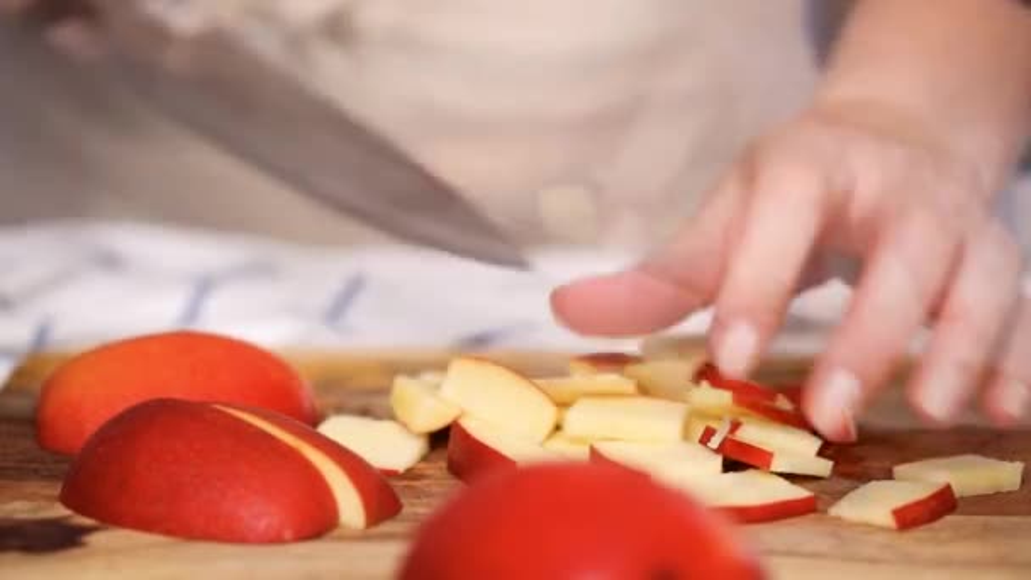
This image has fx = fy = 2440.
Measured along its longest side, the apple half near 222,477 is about 2.8 inches.
